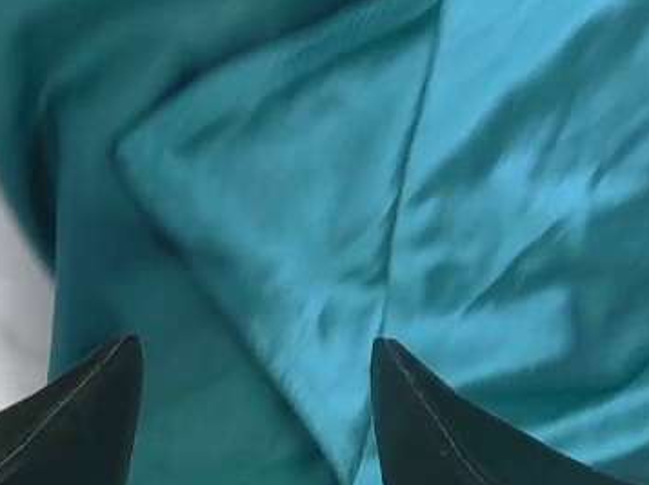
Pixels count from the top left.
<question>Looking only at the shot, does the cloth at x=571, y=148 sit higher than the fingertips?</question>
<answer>Yes</answer>
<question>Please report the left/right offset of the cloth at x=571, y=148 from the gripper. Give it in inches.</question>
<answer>Right 3.4 in</answer>
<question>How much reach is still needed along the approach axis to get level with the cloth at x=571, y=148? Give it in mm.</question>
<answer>Roughly 71 mm</answer>
